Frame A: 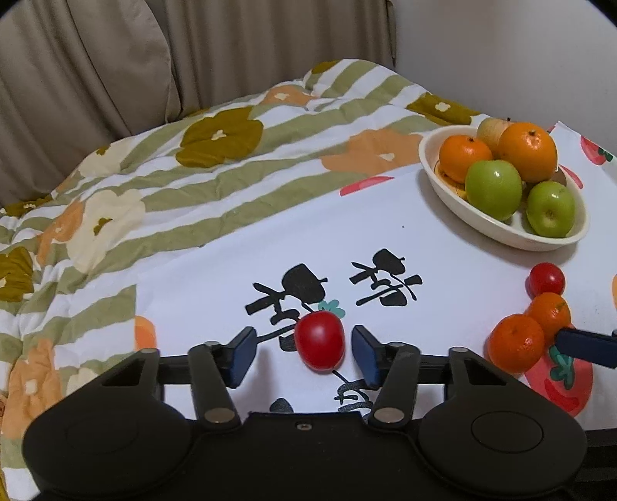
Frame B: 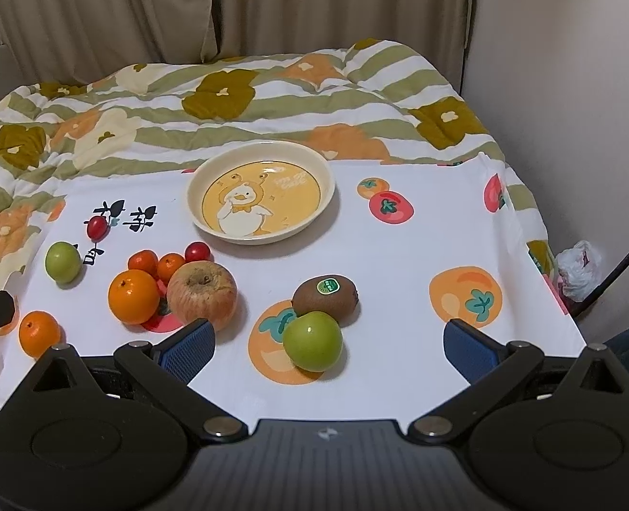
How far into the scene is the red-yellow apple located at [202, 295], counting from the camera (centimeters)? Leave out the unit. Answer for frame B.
31.9

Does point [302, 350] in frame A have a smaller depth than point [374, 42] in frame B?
Yep.

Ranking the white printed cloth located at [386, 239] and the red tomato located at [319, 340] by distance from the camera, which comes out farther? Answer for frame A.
white printed cloth

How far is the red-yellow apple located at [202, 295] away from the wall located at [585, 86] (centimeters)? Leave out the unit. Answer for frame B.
96.2

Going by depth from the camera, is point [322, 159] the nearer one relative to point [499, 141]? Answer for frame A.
Nope.

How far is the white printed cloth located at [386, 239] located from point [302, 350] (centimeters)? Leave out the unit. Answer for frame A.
11.9

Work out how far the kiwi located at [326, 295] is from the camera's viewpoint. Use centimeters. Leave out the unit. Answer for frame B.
34.3

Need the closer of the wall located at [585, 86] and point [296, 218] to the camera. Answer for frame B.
point [296, 218]

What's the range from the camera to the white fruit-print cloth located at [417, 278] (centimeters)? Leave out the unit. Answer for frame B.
39.6

